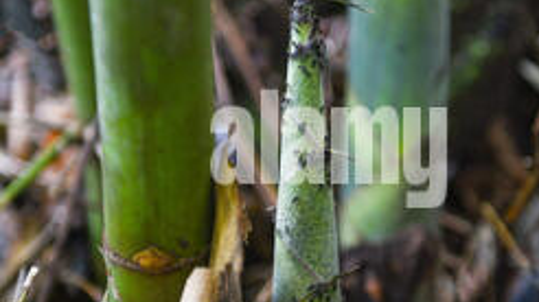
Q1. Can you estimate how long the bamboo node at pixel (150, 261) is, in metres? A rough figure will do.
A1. 0.04 m.

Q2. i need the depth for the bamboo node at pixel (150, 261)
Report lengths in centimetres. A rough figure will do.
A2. 54 cm.

